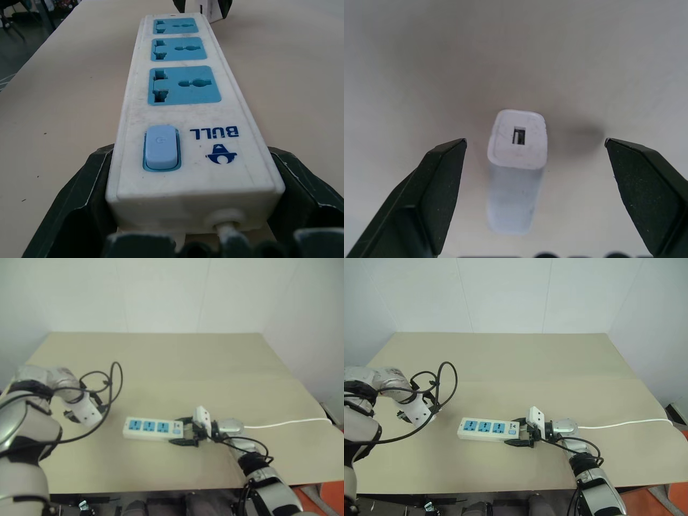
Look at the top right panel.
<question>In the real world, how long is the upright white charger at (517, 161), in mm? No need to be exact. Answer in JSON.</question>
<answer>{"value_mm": 62}</answer>
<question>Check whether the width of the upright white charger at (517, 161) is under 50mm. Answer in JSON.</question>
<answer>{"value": true}</answer>
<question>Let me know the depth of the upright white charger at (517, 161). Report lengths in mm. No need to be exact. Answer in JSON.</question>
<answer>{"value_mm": 84}</answer>
